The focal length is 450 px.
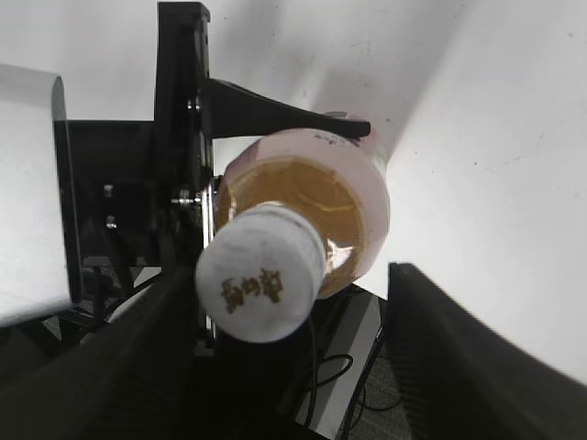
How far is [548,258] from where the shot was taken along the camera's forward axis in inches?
12.05

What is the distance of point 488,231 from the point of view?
0.310 metres

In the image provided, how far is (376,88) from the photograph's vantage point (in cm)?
30.3

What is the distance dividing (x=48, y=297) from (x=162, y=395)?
54mm

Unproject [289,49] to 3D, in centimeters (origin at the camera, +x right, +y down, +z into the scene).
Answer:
(-0.4, -10.5, 30.8)

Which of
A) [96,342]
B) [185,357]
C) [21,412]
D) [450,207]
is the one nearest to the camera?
[21,412]

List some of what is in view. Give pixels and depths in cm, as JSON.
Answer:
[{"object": "white cap", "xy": [261, 284], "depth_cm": 10.3}]

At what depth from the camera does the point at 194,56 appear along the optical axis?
0.194 m

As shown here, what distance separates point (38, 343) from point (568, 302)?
0.395m

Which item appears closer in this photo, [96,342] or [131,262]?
[96,342]

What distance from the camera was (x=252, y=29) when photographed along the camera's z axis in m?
0.309

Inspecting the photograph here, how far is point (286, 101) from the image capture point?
1.041 feet

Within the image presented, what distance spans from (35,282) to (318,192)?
8.3 cm

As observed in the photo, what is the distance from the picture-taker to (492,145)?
0.296 meters

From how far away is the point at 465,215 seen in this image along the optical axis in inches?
12.26

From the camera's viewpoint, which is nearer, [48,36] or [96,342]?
[96,342]

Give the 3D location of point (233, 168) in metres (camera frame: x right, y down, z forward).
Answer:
(-0.021, -0.012, 0.153)

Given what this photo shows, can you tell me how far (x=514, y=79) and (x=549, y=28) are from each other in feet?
0.110
